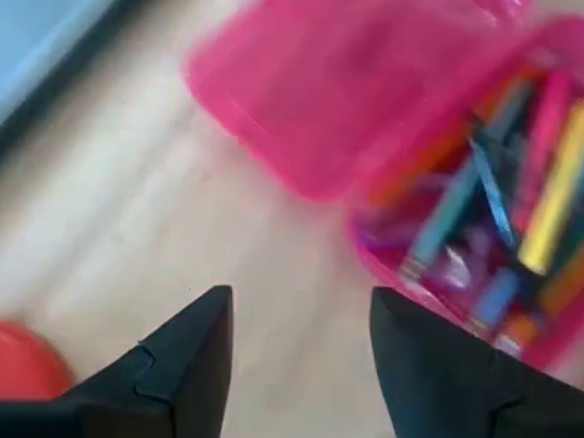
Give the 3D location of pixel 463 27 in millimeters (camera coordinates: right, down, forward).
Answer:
(126, -142, 363)

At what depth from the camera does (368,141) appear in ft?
1.104

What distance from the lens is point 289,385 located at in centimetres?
28.5

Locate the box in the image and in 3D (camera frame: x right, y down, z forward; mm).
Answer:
[462,210], at (105, -5, 303)

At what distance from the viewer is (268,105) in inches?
13.67

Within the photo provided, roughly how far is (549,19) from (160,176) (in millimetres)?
283

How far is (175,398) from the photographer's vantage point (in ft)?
0.198

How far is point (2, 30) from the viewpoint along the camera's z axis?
1.264 feet

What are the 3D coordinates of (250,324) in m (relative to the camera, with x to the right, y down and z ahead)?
(-0.026, 0.066, 0.298)

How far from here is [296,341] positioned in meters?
0.294

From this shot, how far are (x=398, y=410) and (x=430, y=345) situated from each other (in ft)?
0.069

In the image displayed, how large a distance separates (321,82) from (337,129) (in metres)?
0.041

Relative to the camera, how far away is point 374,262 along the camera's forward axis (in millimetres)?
305

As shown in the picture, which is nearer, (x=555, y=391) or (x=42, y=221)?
(x=555, y=391)

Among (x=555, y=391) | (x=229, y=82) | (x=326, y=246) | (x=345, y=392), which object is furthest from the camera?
(x=229, y=82)

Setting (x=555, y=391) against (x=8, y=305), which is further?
(x=8, y=305)

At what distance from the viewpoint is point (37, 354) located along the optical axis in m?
0.278

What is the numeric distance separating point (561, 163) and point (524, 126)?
0.110ft
